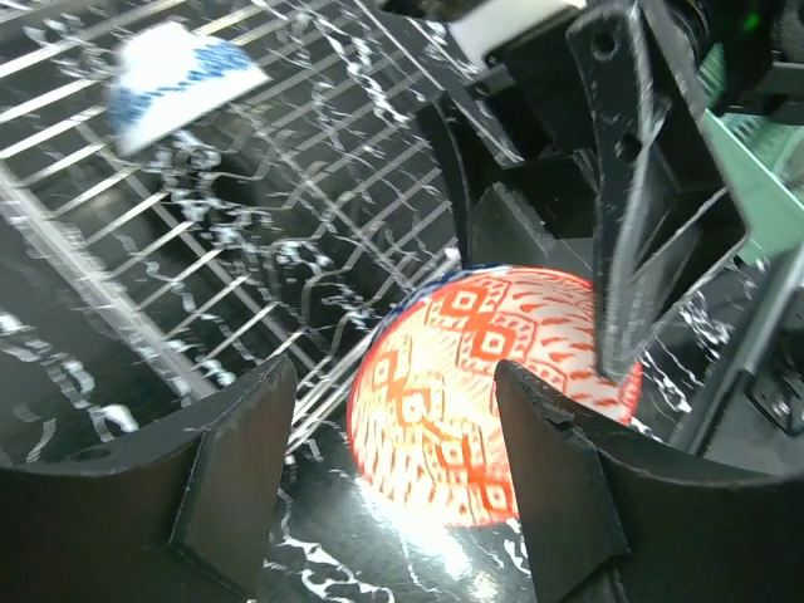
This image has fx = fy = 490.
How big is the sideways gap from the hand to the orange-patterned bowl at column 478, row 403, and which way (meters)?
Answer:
Roughly 0.029 m to the right for the orange-patterned bowl at column 478, row 403.
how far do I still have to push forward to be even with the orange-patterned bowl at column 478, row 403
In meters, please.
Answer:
Approximately 0.006 m.
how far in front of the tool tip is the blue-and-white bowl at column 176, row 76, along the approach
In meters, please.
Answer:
The blue-and-white bowl at column 176, row 76: 0.217 m.
